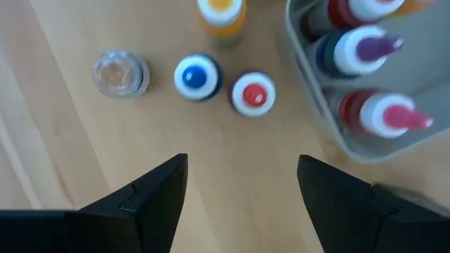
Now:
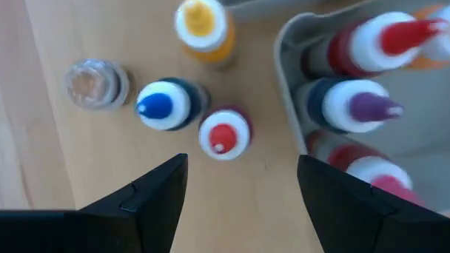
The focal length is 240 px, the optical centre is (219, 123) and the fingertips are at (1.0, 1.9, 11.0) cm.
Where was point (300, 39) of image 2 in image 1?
[297, 7]
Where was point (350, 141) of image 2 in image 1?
[358, 87]
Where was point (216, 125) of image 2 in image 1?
[248, 85]
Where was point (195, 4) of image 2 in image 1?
out of view
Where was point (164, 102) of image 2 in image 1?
[201, 72]
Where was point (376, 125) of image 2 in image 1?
[381, 64]
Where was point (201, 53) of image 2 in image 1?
[221, 29]
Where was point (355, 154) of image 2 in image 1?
[364, 95]
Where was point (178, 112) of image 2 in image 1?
[211, 81]
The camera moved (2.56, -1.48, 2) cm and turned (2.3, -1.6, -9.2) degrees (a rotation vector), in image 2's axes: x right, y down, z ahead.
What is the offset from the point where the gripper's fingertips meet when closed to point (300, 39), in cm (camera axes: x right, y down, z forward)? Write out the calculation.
Match in image 1: (297, 7)
Lens distortion: small
With the camera's turn undone = (297, 7) rotated by (-2.3, 1.6, 9.2) degrees = (320, 32)
Disparity in x = 320 - 300 = 20 px
Pixels from centre = 320 - 219 = 101 px
Depth = (focal length × move right - pixels from centre × move ahead) / disparity = (240 × 2.56 - 101 × 2) / 20 = (614.4 - 202) / 20 = 412.4 / 20 = 20.6 cm
Right of the camera = (x - centre x) × depth / focal length = (300 - 219) × 20.6 / 240 = 7.0 cm
Down from the camera = (y - centre y) × depth / focal length = (39 - 123) × 20.6 / 240 = -7.2 cm
From the fingertips = (right, down, depth) - fingertips = (7.0, -7.2, 20.6) - (1.0, 1.9, 11.0) = (6.0, -9.1, 9.6) cm
Is that point where the fingertips would close? no
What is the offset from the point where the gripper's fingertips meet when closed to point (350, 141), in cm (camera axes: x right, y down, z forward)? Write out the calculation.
Match in image 1: (358, 87)
Lens distortion: small
With the camera's turn undone = (358, 87) rotated by (-2.3, 1.6, 9.2) degrees = (370, 120)
Disparity in y = 120 - 141 = -21 px
Pixels from centre = 120 - 123 = -3 px
Depth = (focal length × move down - pixels from centre × move ahead) / disparity = (240 × (-1.48) - (-3) × 2) / (-21) = (-355.2 - (-6)) / (-21) = -349.2 / (-21) = 16.6 cm
Right of the camera = (x - centre x) × depth / focal length = (350 - 219) × 16.6 / 240 = 9.1 cm
Down from the camera = (y - centre y) × depth / focal length = (141 - 123) × 16.6 / 240 = 1.2 cm
From the fingertips = (right, down, depth) - fingertips = (9.1, 1.2, 16.6) - (1.0, 1.9, 11.0) = (8.1, -0.7, 5.6) cm
Is that point where the fingertips would close? no
